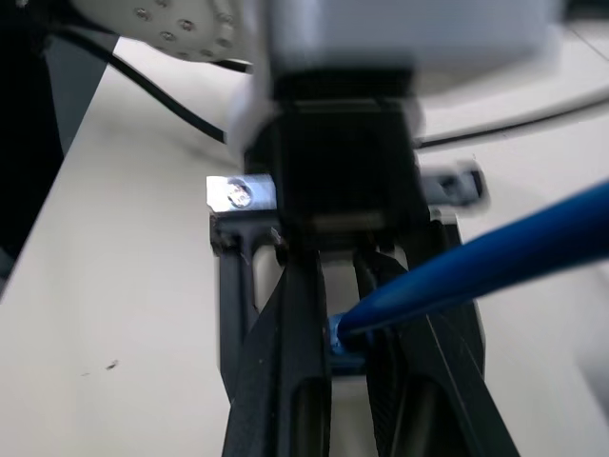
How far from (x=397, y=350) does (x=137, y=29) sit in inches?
5.72

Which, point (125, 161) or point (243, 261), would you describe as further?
point (125, 161)

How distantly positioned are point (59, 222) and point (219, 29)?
0.108 metres

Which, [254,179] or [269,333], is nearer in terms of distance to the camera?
[269,333]

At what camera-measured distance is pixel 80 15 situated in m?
0.142

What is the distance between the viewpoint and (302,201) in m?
0.092

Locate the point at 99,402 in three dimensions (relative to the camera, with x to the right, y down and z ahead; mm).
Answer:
(-67, 58, 124)

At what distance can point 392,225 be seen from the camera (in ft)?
0.315

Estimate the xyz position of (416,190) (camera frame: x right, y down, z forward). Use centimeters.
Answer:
(3.0, -1.0, 9.5)

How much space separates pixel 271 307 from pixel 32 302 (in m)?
0.119

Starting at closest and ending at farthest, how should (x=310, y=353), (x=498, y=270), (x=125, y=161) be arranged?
(x=498, y=270) → (x=310, y=353) → (x=125, y=161)

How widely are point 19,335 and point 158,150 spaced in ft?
0.334

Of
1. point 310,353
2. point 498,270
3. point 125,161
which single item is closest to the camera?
point 498,270

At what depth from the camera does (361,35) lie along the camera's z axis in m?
0.056

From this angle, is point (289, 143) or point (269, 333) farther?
point (289, 143)

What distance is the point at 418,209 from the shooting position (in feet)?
0.313

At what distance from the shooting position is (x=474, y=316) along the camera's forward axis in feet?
0.307

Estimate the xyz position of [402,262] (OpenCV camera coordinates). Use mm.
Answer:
(29, 9, 106)

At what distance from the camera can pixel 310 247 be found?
3.85 inches

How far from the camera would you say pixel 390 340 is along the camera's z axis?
0.065 metres

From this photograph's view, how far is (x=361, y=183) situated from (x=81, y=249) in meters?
0.127

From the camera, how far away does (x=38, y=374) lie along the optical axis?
0.418 feet
